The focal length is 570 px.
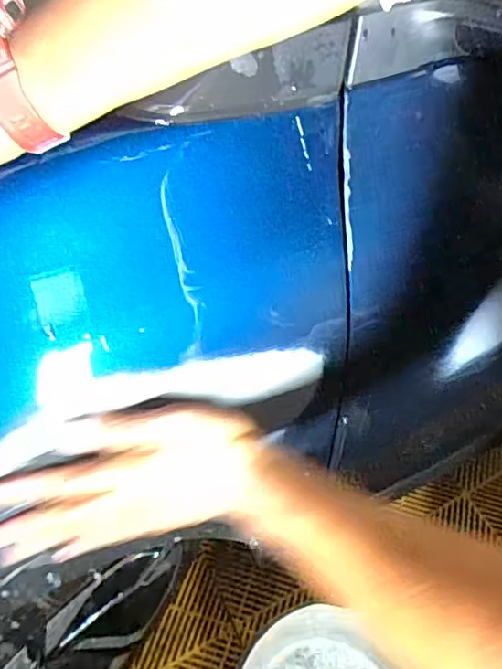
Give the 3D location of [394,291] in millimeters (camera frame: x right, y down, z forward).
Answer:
(140, -43, 538)

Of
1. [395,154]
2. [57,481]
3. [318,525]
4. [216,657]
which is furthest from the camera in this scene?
[216,657]

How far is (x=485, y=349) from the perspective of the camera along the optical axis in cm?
62.2

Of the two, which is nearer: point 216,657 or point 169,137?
point 169,137

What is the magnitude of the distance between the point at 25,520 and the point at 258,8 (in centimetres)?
34.7

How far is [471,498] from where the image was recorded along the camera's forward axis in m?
1.34

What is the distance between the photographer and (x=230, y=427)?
1.335 feet

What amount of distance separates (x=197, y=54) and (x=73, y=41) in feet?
0.20

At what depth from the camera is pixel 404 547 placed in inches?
12.63

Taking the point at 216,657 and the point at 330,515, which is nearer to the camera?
the point at 330,515

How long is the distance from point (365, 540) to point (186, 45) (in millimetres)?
280

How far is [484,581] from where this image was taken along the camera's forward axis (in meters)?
0.29

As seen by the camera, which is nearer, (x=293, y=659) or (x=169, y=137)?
(x=169, y=137)

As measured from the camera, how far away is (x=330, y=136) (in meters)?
0.40

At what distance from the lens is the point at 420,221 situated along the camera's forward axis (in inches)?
20.13

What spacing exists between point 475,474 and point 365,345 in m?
1.01

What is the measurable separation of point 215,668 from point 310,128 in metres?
1.09

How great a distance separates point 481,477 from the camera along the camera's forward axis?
1380mm

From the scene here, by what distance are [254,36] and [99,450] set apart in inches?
10.84

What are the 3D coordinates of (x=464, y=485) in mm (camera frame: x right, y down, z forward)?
(523, 365, 1363)

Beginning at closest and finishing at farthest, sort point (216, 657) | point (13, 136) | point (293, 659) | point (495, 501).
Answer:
point (13, 136), point (293, 659), point (216, 657), point (495, 501)

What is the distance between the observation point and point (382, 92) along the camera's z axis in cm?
41.2

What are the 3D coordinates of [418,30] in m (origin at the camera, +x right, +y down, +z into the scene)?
(0.120, -0.217, 0.390)
